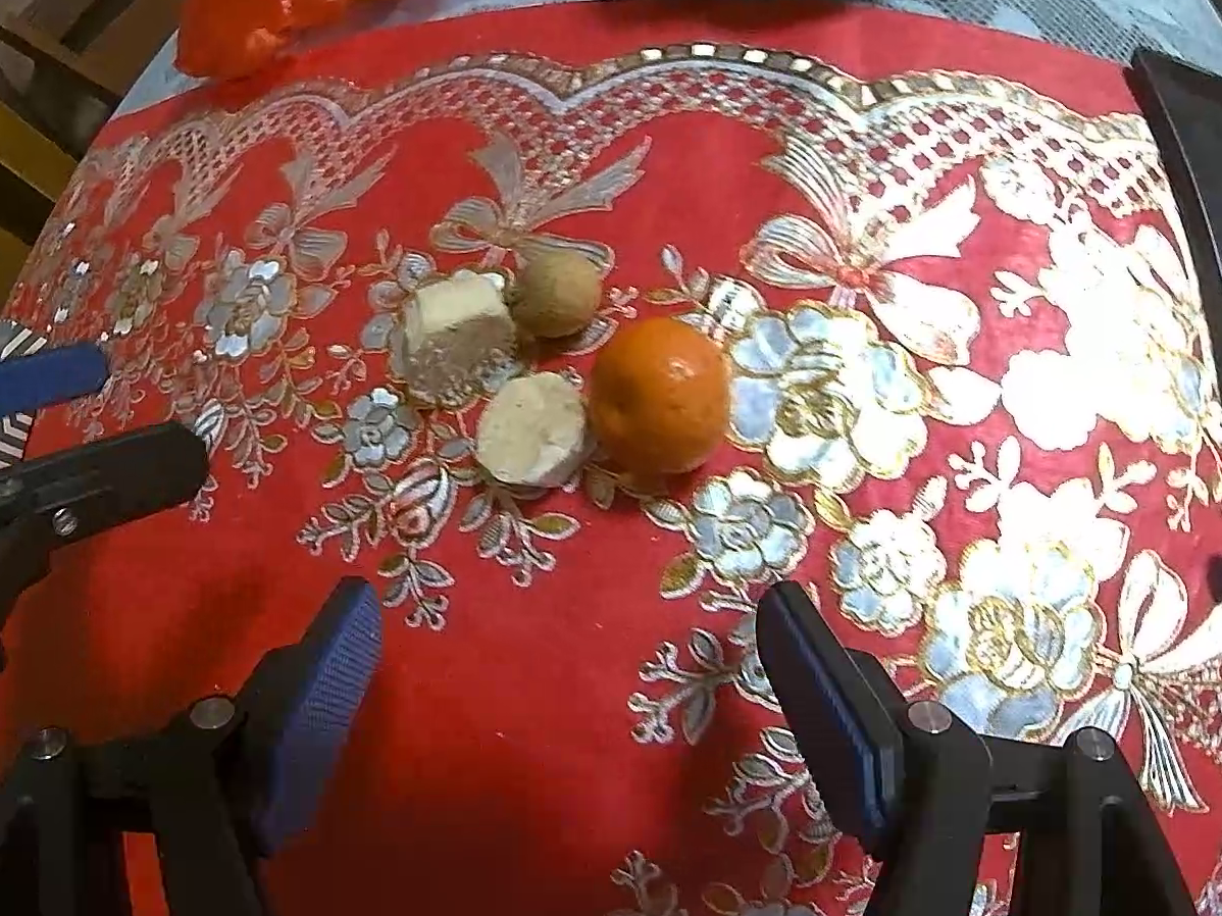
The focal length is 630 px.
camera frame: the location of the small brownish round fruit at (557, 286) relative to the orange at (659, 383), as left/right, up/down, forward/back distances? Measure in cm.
2.2 centimetres left, then 2.7 centimetres up, then 3.0 centimetres forward
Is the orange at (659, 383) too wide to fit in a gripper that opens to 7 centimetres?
no
